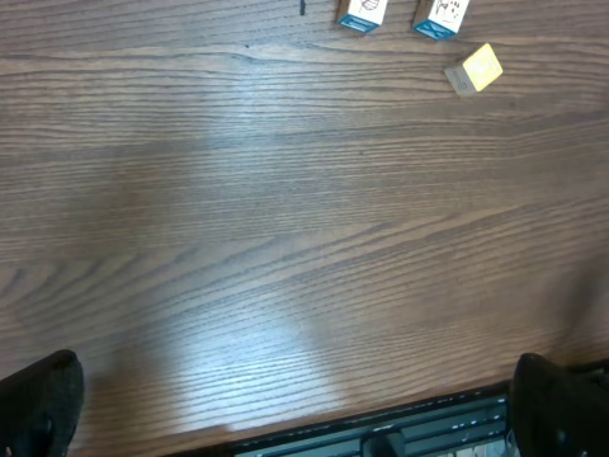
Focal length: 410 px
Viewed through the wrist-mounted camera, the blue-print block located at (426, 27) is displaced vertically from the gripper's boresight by 7 centimeters up.
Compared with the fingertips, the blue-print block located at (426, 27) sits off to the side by 12 centimeters right.
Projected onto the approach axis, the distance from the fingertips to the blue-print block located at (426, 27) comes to 32 centimeters.
